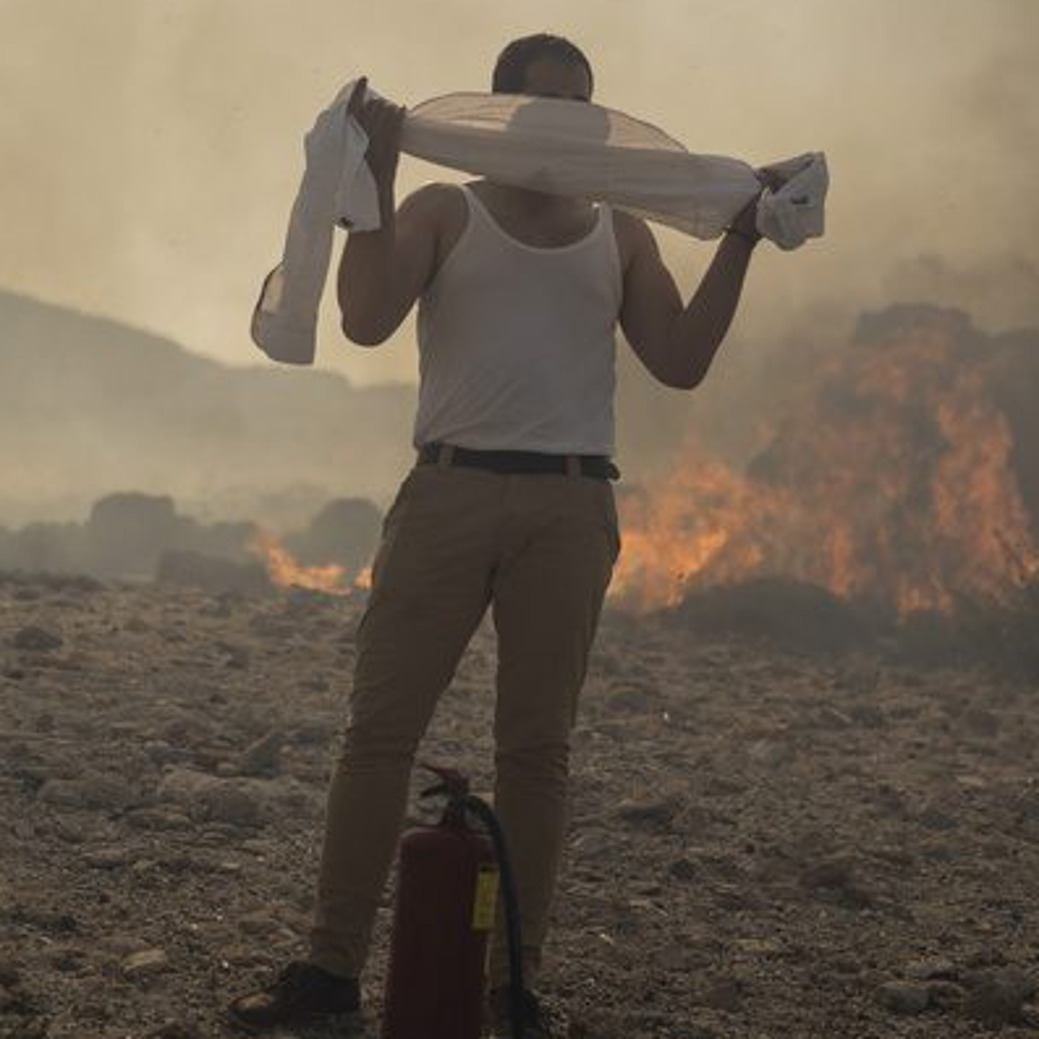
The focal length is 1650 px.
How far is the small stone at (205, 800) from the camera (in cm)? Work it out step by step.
Edge pixels: (157, 788), (266, 808)
Physical size: about 42.0 cm
Apparent size = sqrt((266 - 157)^2 + (808 - 788)^2) = 111 px
Depth = focal length * physical size / apparent size = 1650 * 42.0 / 111 = 624.3 cm
